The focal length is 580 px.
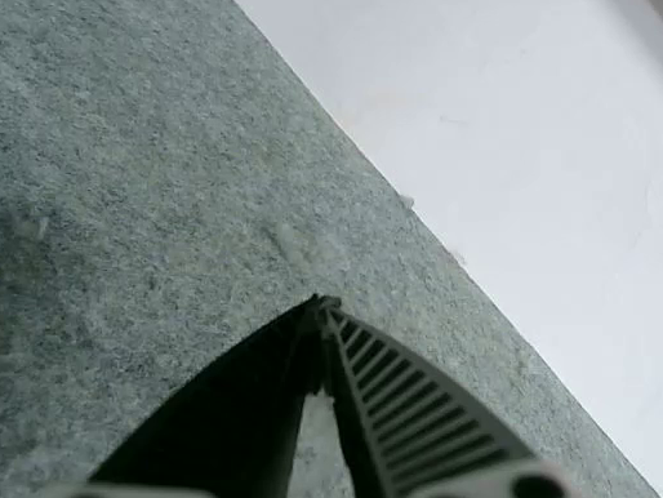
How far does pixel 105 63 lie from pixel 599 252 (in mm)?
361

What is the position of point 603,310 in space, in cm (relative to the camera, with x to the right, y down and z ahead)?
(21.5, 4.9, 45.6)

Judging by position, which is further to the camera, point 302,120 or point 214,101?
point 302,120

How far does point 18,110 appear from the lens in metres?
0.249

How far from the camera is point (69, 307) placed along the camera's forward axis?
0.214 meters

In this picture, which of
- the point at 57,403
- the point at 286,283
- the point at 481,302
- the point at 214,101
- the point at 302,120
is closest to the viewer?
the point at 57,403

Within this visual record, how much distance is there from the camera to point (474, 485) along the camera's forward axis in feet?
0.258

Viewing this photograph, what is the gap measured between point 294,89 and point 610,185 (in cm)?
24.5

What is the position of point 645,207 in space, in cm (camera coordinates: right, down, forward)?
(22.7, -3.0, 41.3)

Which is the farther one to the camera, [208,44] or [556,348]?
[556,348]

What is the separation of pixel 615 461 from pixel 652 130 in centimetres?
27.1

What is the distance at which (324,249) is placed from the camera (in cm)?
35.1

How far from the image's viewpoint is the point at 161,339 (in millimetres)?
234

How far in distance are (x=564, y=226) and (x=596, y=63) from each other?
120 mm

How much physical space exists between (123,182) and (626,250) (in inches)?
14.04

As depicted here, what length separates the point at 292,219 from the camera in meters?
0.344

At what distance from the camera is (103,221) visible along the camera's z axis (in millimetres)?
248

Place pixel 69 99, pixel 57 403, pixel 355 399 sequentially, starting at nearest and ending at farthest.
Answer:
pixel 355 399 < pixel 57 403 < pixel 69 99

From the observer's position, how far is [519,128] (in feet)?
1.386

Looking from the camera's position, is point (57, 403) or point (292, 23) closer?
point (57, 403)

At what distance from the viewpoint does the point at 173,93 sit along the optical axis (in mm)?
333

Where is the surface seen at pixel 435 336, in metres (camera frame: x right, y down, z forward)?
(0.069, 0.058, 0.387)

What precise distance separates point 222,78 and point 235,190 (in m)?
0.098
